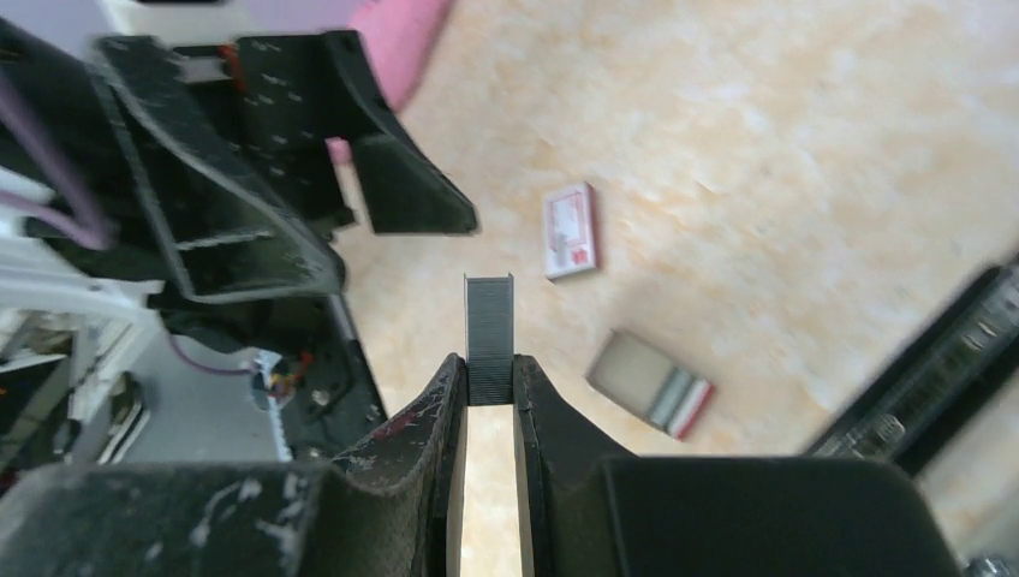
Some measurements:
[INFO] length estimate for the staples: 3.5 cm.
[INFO] camera-to-staples distance: 13.9 cm.
[INFO] the worktop depth from viewpoint: 32.9 cm.
